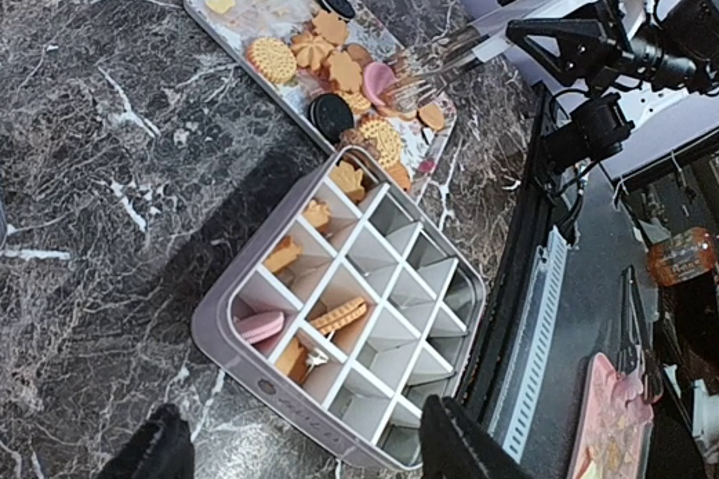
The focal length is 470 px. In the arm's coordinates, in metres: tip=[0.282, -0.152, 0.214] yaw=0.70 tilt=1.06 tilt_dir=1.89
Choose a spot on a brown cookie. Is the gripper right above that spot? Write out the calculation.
Brown cookie: pixel (329, 25)
Going straight down, the gripper lands at: (117, 413)
Offset right in the picture ≈ 0.147 m
Offset up in the picture ≈ 0.368 m
Picture right, in the arm's axes = (cos(yaw), sin(yaw)) = (cos(0.70), sin(0.70)) = (0.765, 0.644)
Picture up, in the arm's axes = (-sin(yaw), cos(yaw)) = (-0.644, 0.765)
Move = offset right · picture right + offset up · picture up = 0.147 · (0.765, 0.644) + 0.368 · (-0.644, 0.765) = (-0.125, 0.376) m
Goal = tip + move = (0.282, -0.152) + (-0.125, 0.376) = (0.157, 0.224) m
Distance to move = √((-0.125)² + 0.376²) = 0.396 m
Lined up (within 0.02 m)? 0.396 ≥ 0.02, so no
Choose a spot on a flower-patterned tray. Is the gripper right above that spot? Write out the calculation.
Flower-patterned tray: pixel (424, 144)
Going straight down, the gripper lands at: (117, 413)
Offset right in the picture ≈ 0.283 m
Offset up in the picture ≈ 0.281 m
Picture right, in the arm's axes = (cos(yaw), sin(yaw)) = (cos(0.70), sin(0.70)) = (0.765, 0.644)
Picture up, in the arm's axes = (-sin(yaw), cos(yaw)) = (-0.644, 0.765)
Move = offset right · picture right + offset up · picture up = 0.283 · (0.765, 0.644) + 0.281 · (-0.644, 0.765) = (0.036, 0.397) m
Goal = tip + move = (0.282, -0.152) + (0.036, 0.397) = (0.318, 0.245) m
Distance to move = √(0.036² + 0.397²) = 0.399 m
Lined up (within 0.02 m)? 0.399 ≥ 0.02, so no
